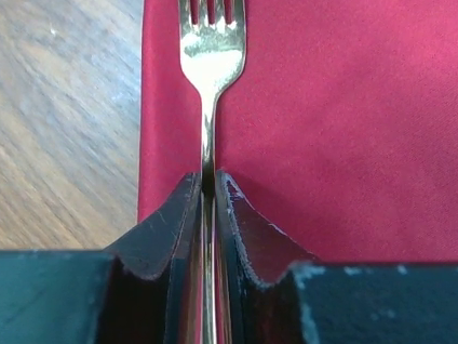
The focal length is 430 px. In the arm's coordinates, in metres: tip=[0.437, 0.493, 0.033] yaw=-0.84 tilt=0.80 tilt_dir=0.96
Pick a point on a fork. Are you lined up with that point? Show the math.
Fork: pixel (213, 41)
Spot straight below the gripper: (208, 179)
Offset right in the image ~ 0.002 m
Offset up in the image ~ 0.048 m
Image right, in the arm's axes = (cos(yaw), sin(yaw)) = (cos(-0.84), sin(-0.84)) = (0.667, -0.745)
Image up, in the arm's axes = (-sin(yaw), cos(yaw)) = (0.745, 0.667)
Move = offset right * image right + offset up * image up = 0.002 * (0.667, -0.745) + 0.048 * (0.745, 0.667) = (0.037, 0.031) m
Goal = tip + move = (0.437, 0.493) + (0.037, 0.031) = (0.474, 0.524) m
Distance to move = sqrt(0.037**2 + 0.031**2) = 0.048 m
Lined up (within 0.02 m)? 0.048 >= 0.02, so no
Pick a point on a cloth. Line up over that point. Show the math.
Cloth: pixel (382, 120)
Spot straight below the gripper: (208, 179)
Offset right in the image ~ 0.059 m
Offset up in the image ~ 0.022 m
Image right, in the arm's axes = (cos(yaw), sin(yaw)) = (cos(-0.84), sin(-0.84)) = (0.667, -0.745)
Image up, in the arm's axes = (-sin(yaw), cos(yaw)) = (0.745, 0.667)
Move = offset right * image right + offset up * image up = 0.059 * (0.667, -0.745) + 0.022 * (0.745, 0.667) = (0.056, -0.029) m
Goal = tip + move = (0.437, 0.493) + (0.056, -0.029) = (0.493, 0.464) m
Distance to move = sqrt(0.056**2 + (-0.029)**2) = 0.063 m
Lined up to begin with (within 0.02 m)? 0.063 >= 0.02, so no
